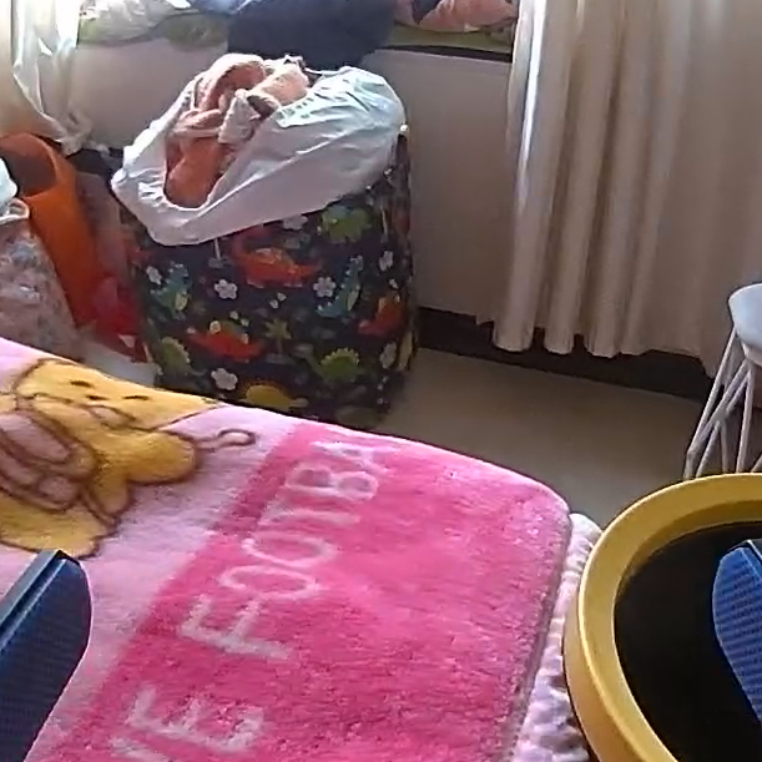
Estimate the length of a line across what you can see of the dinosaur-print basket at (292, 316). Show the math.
Physical size ≈ 50.5 cm
Edges: (140, 322), (410, 278)
Size in the image = √((410 - 140)² + (322 - 278)²) = 274 px
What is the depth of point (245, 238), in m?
1.201
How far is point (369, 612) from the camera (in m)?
0.331
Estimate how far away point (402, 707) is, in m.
0.283
